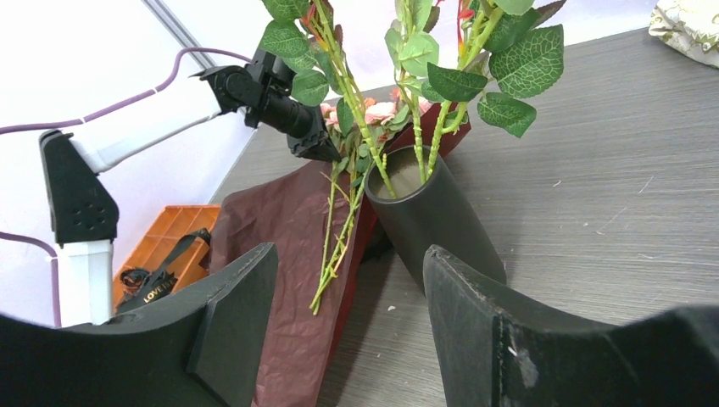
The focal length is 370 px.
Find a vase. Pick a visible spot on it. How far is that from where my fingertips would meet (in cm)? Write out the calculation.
Where the fingertips would meet: pixel (347, 252), depth ≈ 14.9 cm
Vase: pixel (427, 218), depth ≈ 30.6 cm
Forward = object depth - fingertip depth = 30.6 - 14.9 = 15.7 cm
Right of the fingertips ≈ 6.3 cm
Down from the fingertips ≈ -1.0 cm
Straight-line distance = √(forward² + right² + down²) = √(15.7² + 6.3² + (-1.0)²) = 16.9 cm
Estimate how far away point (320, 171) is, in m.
0.748
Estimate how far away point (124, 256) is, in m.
0.846
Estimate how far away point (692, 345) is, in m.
0.035
